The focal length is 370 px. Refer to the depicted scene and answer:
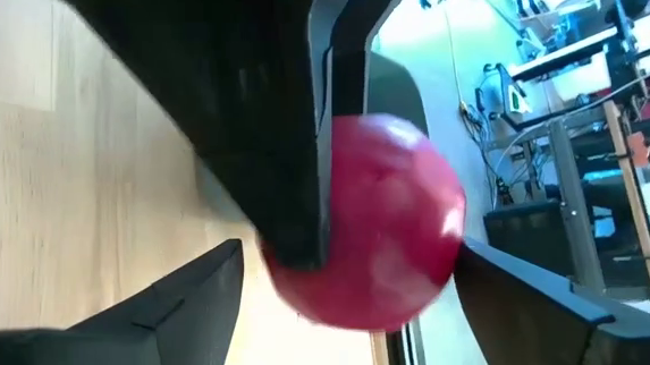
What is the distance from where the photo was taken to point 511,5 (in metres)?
4.527

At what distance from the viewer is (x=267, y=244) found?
0.094 m

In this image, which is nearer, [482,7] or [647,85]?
[647,85]

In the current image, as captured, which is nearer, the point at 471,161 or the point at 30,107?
the point at 30,107

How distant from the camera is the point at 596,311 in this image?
0.064 m

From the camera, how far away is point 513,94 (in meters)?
3.414

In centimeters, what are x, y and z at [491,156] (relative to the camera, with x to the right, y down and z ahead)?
(136.9, -20.8, 304.7)

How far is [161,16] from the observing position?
6.3 centimetres

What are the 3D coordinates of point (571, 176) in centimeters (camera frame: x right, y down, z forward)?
(167.6, -4.1, 251.9)

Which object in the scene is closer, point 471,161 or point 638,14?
point 471,161

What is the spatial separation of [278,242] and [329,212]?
15 mm

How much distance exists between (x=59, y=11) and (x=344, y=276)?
24.3 cm

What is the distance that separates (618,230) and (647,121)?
810 millimetres

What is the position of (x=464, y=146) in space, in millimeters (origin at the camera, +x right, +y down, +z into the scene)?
(1035, -264, 2755)

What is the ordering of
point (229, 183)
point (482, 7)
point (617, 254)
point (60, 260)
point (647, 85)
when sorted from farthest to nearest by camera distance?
point (482, 7) > point (647, 85) > point (617, 254) > point (60, 260) > point (229, 183)

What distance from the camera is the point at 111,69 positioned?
0.232m

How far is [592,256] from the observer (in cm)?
231.2

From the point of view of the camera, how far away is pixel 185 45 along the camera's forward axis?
66 millimetres

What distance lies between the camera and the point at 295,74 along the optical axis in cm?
6.8

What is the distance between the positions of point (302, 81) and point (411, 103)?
31.0 cm

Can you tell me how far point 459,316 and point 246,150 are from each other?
94.68 inches

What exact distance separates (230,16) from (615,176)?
312.7cm

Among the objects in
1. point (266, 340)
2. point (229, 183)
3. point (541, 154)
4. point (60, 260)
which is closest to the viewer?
point (229, 183)
